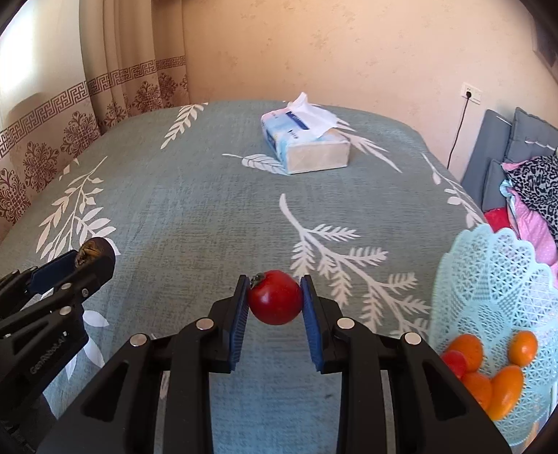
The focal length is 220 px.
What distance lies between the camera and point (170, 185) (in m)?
0.266

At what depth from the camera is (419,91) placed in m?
0.817

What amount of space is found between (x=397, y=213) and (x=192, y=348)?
0.833 feet

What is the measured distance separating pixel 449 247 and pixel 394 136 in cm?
27.2

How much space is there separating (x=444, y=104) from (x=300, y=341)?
1.354 m

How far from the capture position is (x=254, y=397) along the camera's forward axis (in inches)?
4.62

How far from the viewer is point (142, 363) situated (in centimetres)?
4.9

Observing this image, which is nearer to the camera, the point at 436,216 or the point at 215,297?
the point at 215,297

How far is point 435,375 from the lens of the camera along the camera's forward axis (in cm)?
4.4

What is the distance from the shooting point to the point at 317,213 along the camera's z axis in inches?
9.30

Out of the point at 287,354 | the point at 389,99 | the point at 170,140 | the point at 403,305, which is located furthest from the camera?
the point at 389,99

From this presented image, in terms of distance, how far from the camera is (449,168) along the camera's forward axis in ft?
3.600

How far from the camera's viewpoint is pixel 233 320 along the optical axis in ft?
0.255

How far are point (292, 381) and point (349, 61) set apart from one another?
3.701ft

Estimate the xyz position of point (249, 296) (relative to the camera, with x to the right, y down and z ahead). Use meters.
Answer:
(-0.015, 0.034, 0.106)

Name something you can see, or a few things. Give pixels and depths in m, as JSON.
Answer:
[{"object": "leaf-print tablecloth", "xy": [203, 206], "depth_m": 0.240}, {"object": "small red round fruit", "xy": [276, 298], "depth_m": 0.103}]

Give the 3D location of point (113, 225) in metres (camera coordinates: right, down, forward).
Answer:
(-0.200, -0.002, 0.217)

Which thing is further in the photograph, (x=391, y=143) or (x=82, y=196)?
(x=391, y=143)
